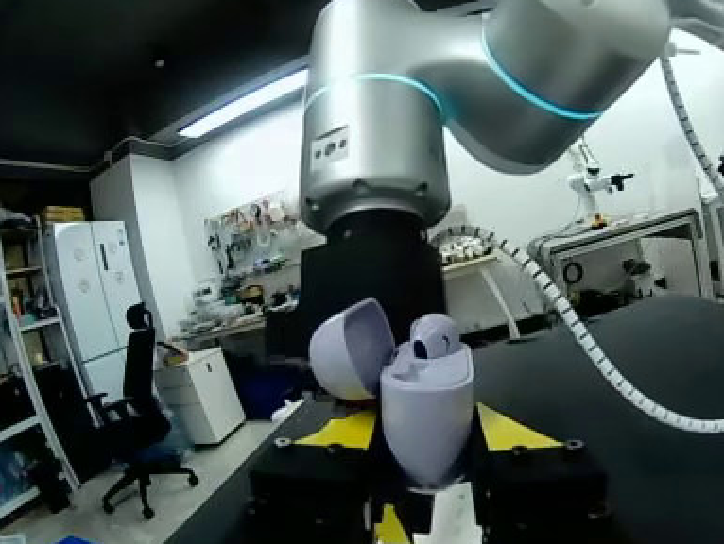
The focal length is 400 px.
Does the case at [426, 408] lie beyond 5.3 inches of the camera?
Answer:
No.
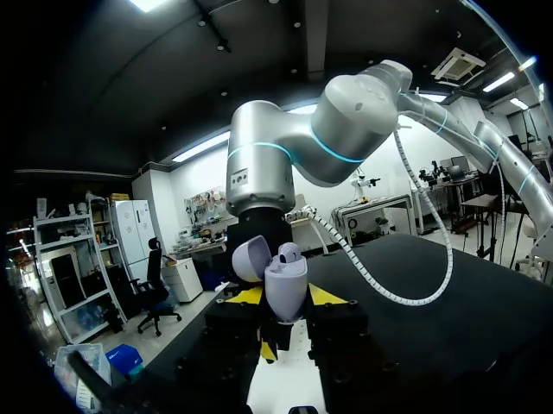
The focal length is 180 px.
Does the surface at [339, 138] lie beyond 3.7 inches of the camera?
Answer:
Yes.
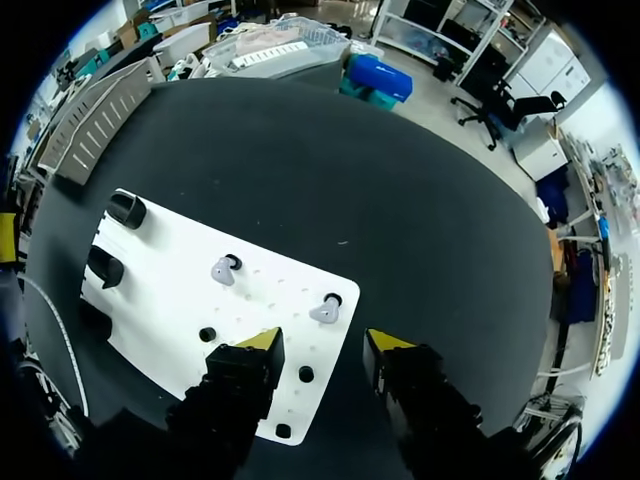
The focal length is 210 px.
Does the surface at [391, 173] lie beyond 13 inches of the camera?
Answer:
No.
